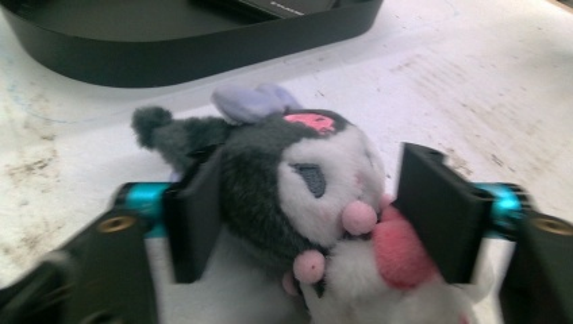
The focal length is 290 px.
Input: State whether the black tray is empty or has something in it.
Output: It has something in it
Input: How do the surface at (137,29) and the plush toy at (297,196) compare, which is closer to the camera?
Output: the plush toy at (297,196)
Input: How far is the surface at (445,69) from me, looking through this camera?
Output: 0.247 meters
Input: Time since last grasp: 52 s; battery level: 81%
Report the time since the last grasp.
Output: 52 s
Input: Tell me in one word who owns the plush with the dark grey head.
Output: Unknown
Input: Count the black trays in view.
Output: There is one black tray.
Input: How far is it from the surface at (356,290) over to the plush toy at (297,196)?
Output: 0.031 meters
